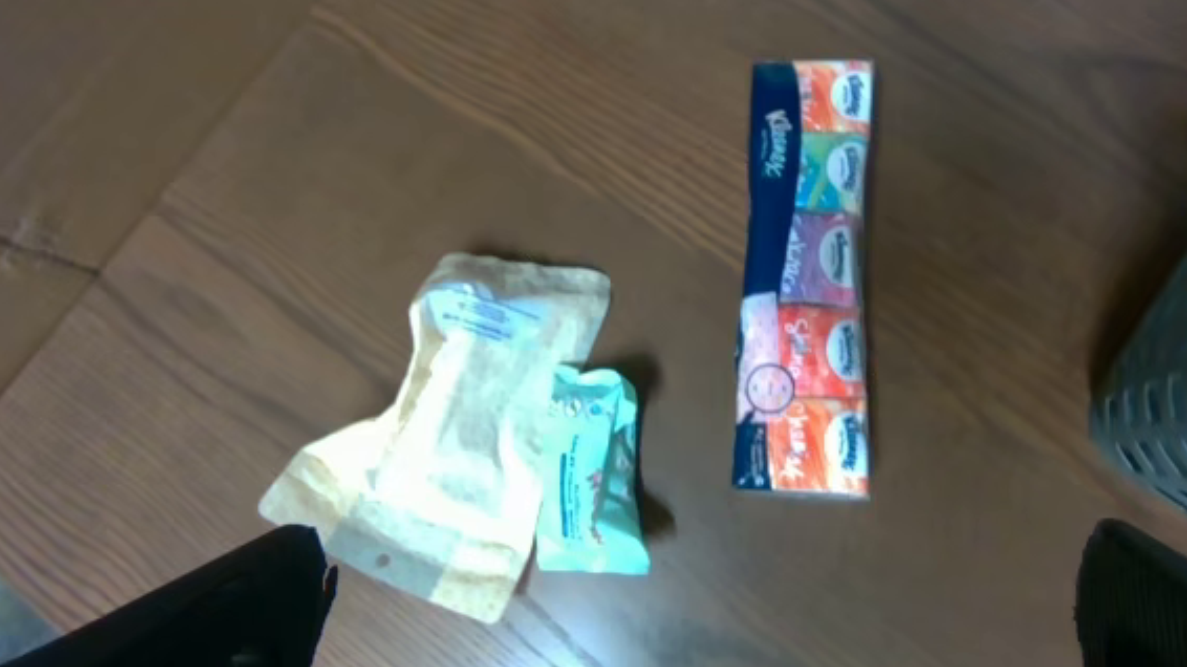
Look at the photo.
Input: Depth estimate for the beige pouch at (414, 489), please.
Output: 16.5 in.
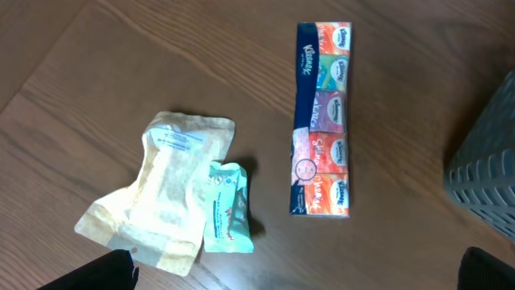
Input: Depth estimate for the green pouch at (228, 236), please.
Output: 15.0 in.
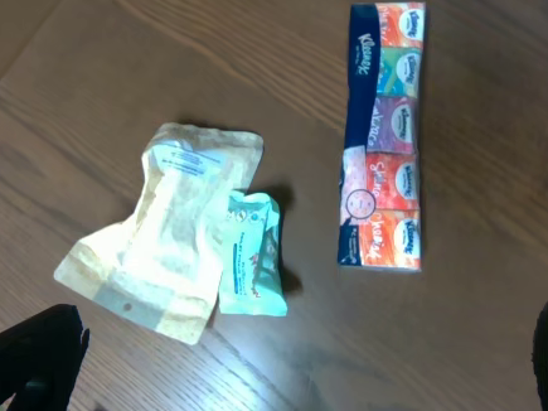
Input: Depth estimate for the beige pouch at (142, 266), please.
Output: 16.5 in.
